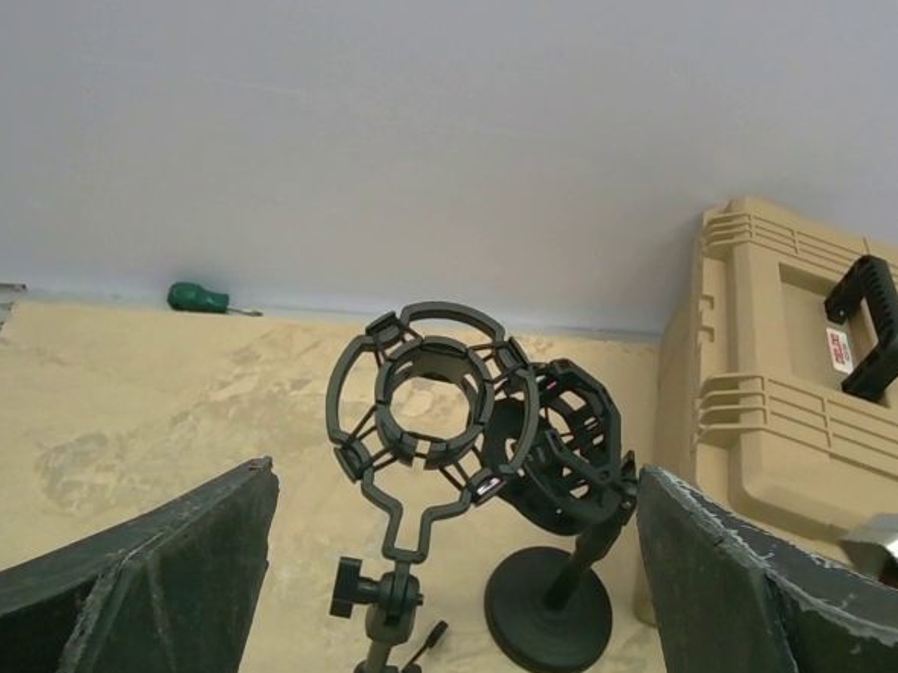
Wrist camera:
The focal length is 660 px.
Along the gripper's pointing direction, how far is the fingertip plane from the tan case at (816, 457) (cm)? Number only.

16.9

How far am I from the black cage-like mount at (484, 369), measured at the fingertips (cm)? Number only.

13.9

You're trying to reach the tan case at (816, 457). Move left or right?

right

